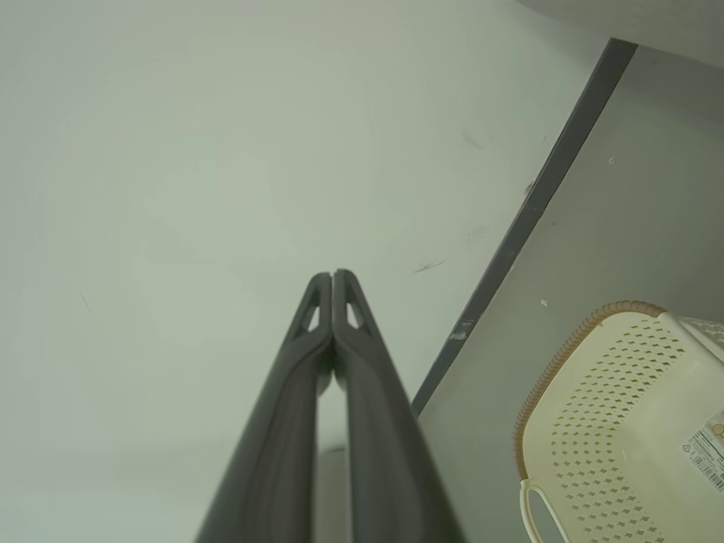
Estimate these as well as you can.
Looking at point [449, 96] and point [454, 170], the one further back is point [454, 170].
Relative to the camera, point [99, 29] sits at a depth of thirty-five centimetres.
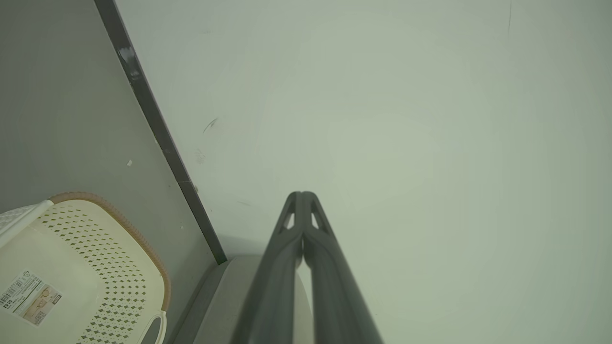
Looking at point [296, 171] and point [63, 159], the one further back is point [296, 171].
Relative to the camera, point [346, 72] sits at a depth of forty-nine centimetres.
